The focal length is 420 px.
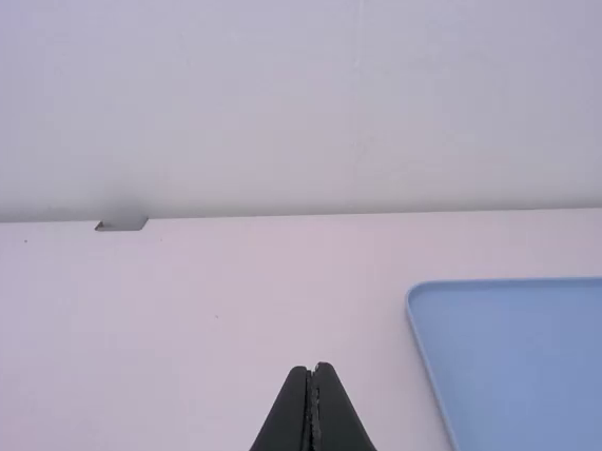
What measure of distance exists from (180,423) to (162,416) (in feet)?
0.051

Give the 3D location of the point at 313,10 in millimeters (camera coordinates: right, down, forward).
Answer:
(15, -248, 479)

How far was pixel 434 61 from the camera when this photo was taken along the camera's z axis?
50.7 centimetres

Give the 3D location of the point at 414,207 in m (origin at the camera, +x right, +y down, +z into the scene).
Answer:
(0.166, -0.027, 0.602)

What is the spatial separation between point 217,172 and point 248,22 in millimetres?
193

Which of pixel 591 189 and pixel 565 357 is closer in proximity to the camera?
pixel 565 357

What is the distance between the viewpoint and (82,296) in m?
0.432

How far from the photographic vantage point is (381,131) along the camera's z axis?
21.59 inches

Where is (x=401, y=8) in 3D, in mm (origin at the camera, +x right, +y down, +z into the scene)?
(116, -251, 479)

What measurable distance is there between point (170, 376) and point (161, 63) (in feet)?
1.205

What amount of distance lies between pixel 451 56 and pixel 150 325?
0.459m

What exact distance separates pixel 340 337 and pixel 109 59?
0.424m

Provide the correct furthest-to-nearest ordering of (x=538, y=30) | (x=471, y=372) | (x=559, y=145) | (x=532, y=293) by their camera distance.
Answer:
(x=559, y=145), (x=538, y=30), (x=532, y=293), (x=471, y=372)

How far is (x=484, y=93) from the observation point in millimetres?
524

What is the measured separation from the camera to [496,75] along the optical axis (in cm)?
51.4

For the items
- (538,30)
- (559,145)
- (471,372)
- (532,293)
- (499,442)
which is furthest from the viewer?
(559,145)

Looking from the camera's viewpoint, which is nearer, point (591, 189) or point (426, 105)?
point (426, 105)

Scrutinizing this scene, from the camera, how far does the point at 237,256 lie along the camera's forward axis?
1.618ft

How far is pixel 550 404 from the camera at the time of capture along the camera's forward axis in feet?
0.988

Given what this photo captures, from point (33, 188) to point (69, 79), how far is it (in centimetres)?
17.1

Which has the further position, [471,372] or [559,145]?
[559,145]

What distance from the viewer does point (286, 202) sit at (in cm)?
59.8

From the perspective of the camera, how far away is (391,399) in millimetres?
314
